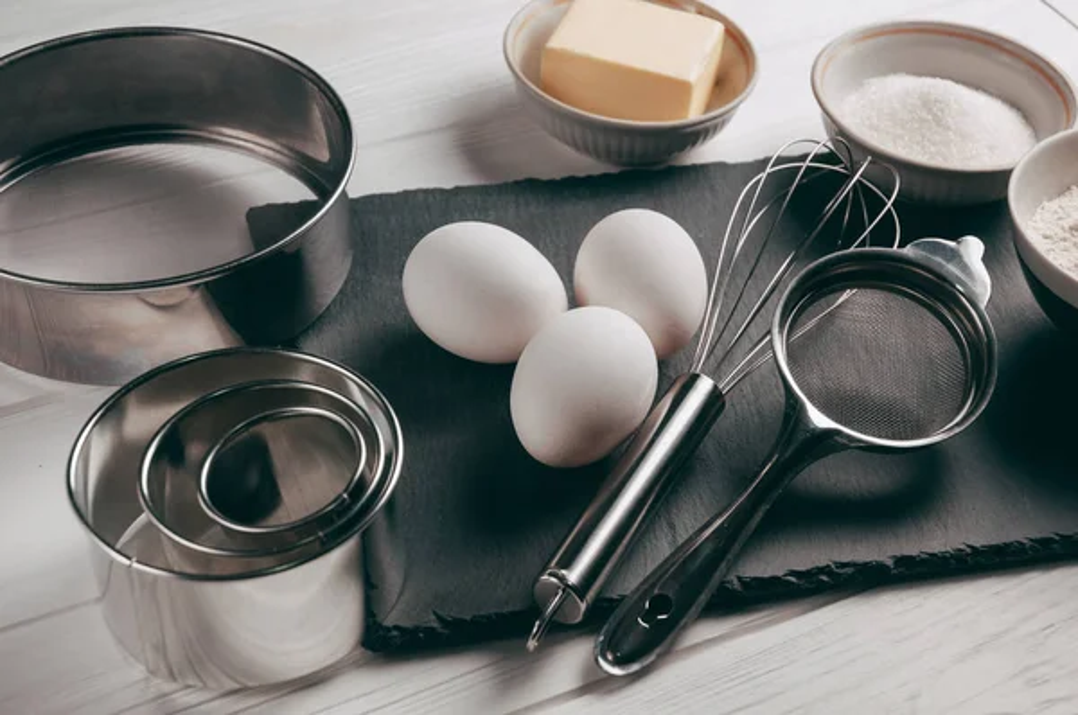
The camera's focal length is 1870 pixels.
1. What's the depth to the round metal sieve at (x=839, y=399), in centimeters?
60.3 centimeters.
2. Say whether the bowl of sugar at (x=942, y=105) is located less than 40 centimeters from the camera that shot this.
No.
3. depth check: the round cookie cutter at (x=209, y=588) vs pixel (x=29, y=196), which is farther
Pixel (x=29, y=196).
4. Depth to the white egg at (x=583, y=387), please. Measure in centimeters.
55.5 centimeters.
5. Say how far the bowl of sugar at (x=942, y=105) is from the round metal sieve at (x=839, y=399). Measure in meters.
0.148 meters.
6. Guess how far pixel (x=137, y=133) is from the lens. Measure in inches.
28.4 inches.
